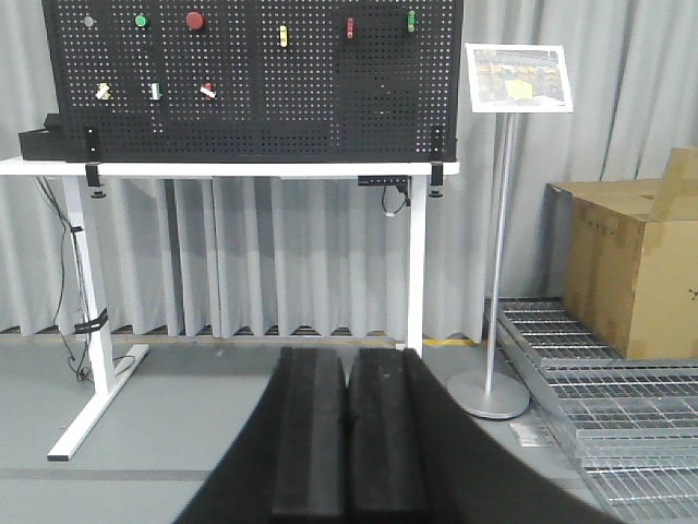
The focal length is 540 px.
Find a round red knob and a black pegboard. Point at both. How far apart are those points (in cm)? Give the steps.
Round red knob: pixel (194, 20), depth ~ 126.3 cm
Black pegboard: pixel (252, 76), depth ~ 132.7 cm
Difference in the image plane ~ 16.5 cm
Depth difference = 132.7 - 126.3 = 6.4 cm
Total distance = sqrt(difference in the image plane**2 + depth difference**2) = sqrt(16.5**2 + 6.4**2) = 17.7 cm
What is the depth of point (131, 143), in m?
1.371
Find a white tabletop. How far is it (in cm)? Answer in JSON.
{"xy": [219, 168], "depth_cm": 137.1}
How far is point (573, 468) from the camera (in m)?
1.532
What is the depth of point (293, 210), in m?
2.130
